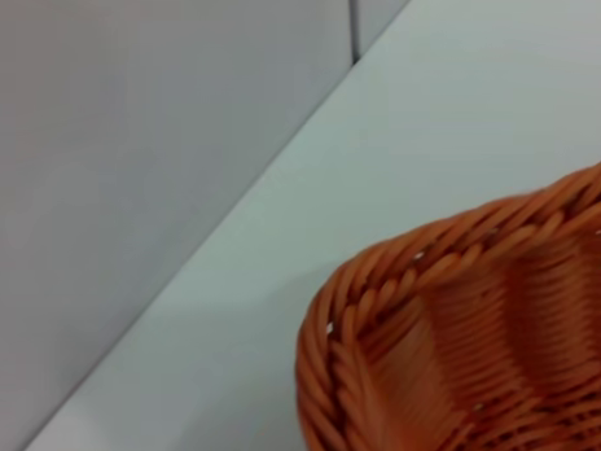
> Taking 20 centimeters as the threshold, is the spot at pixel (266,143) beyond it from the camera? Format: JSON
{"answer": true}
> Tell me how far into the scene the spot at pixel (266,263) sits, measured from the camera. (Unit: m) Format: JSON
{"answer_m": 0.309}
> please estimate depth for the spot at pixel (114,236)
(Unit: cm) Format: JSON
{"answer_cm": 26.5}
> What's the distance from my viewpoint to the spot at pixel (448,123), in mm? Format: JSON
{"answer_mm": 326}
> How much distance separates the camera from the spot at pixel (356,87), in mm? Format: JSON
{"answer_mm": 338}
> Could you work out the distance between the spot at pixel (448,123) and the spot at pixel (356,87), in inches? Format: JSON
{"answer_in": 1.6}
